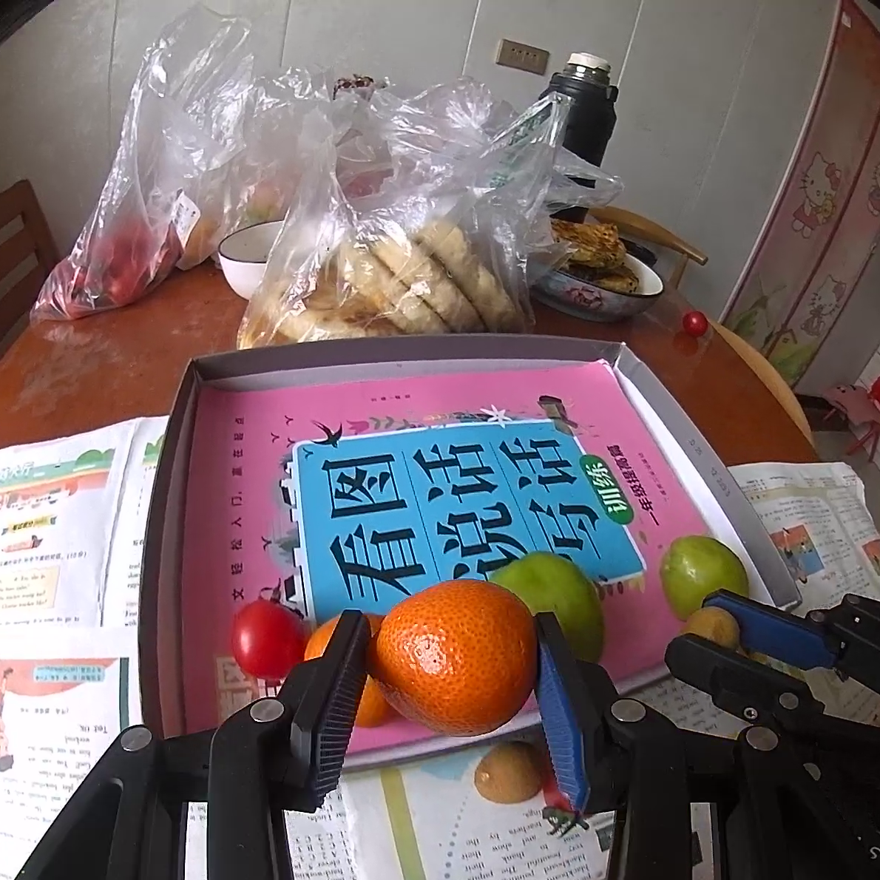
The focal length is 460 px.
Width across the large orange located at (x=455, y=648), please.
[A] 1.0 inches
[B] 1.6 inches
B
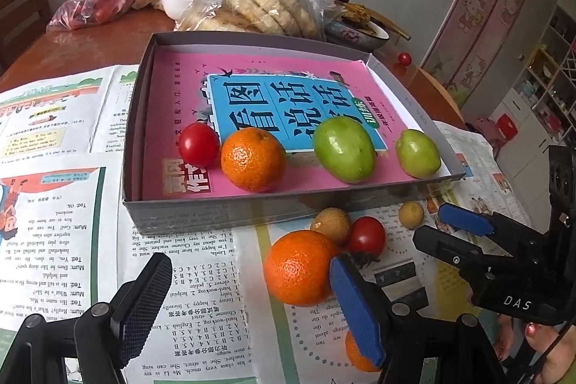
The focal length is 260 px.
Width across the orange located at (x=252, y=154), please.
[A] 2.7 inches
[B] 1.7 inches
B
